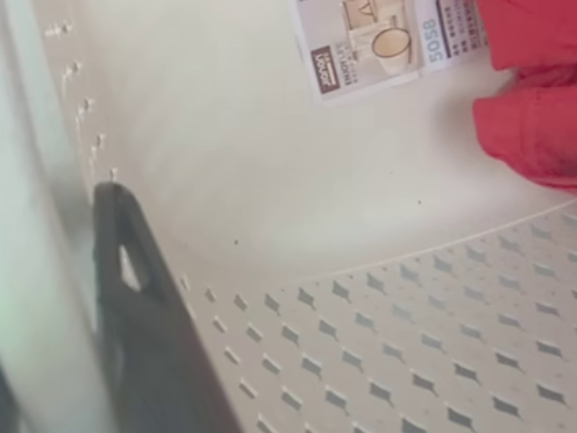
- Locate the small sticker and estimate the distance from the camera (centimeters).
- (377, 6), 28.6 cm
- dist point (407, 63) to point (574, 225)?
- Straight line: 9.1 cm.
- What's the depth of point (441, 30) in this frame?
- 29.3 cm.
